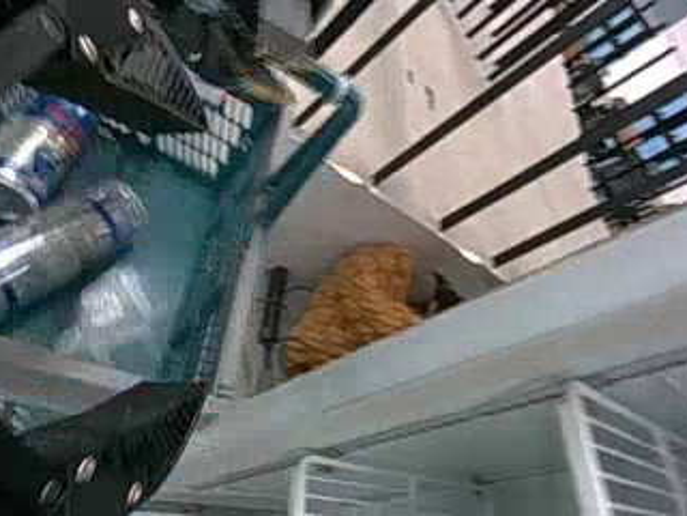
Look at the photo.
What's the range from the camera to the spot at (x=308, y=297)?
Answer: 1608 mm
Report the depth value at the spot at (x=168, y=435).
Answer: 151 mm
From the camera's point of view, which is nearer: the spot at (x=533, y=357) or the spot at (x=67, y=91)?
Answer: the spot at (x=67, y=91)
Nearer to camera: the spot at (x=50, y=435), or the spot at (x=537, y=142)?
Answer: the spot at (x=50, y=435)
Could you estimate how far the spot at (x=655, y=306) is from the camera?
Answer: 231 mm
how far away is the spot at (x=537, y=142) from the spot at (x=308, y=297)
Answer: 1851 mm
